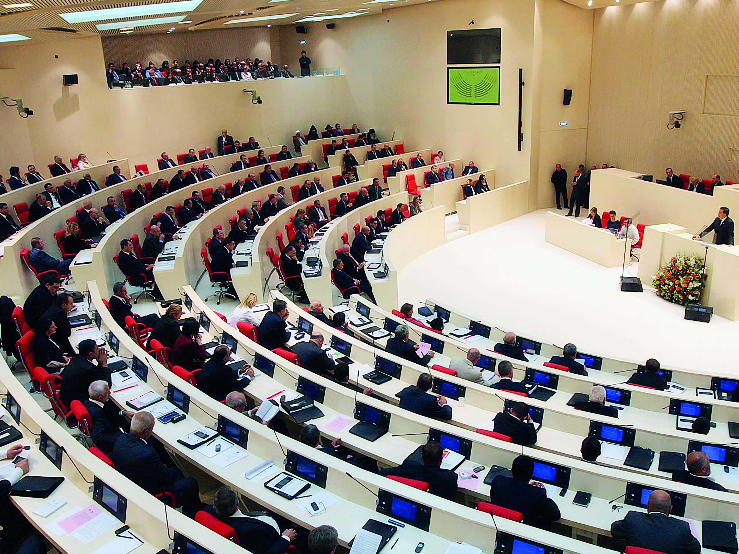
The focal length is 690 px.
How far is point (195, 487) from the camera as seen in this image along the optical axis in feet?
16.9

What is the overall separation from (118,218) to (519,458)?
11.4 m

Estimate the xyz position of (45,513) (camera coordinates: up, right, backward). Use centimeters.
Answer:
(-167, -227, -488)

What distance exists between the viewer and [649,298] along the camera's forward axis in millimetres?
12497

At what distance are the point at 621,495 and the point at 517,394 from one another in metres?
1.85

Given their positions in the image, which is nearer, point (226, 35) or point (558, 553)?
point (558, 553)

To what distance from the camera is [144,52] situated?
77.3 feet

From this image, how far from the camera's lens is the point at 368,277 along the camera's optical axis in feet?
38.6

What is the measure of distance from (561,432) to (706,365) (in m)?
4.47

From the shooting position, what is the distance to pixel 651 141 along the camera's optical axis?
1795 cm

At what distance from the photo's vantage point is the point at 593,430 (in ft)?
20.0

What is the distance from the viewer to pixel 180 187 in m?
16.7

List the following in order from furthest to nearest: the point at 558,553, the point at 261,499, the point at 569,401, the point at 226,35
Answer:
the point at 226,35 → the point at 569,401 → the point at 261,499 → the point at 558,553

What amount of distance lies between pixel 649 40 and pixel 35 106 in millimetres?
15702

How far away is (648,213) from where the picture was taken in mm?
15358

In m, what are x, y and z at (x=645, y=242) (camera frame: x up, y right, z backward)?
(0.66, 5.26, -13.11)

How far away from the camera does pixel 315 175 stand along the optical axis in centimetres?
1804

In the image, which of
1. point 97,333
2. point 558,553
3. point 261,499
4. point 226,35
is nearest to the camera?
point 558,553

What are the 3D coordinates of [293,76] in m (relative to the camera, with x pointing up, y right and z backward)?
(6.92, -2.60, -24.03)

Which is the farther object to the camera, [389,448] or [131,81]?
[131,81]

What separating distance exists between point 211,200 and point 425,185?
230 inches

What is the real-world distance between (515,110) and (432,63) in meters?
3.50

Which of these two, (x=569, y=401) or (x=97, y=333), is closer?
(x=569, y=401)
